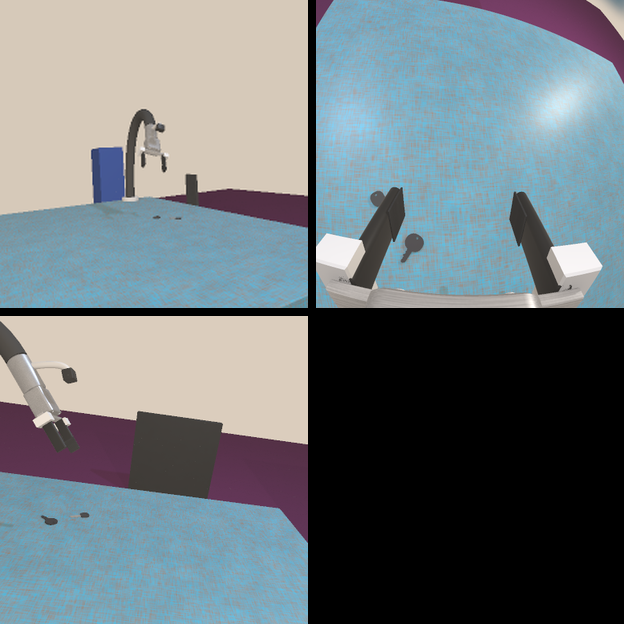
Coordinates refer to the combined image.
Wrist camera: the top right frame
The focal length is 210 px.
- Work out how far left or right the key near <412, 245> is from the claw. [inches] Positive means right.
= -2.7
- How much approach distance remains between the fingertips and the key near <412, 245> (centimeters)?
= 10.4
